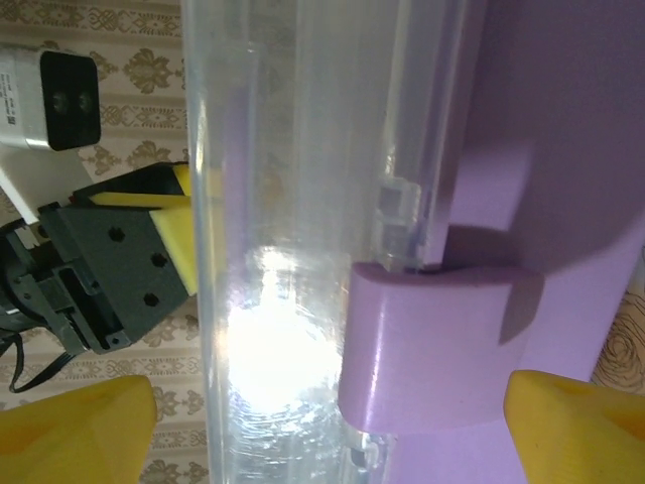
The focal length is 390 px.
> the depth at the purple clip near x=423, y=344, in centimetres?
9.6
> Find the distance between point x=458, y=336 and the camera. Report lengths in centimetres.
9.7
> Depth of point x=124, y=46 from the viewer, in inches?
23.9
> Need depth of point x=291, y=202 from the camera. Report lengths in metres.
0.100
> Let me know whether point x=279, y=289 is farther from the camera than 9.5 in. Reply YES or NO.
NO
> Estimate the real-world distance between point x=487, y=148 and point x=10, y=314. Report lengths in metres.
0.224
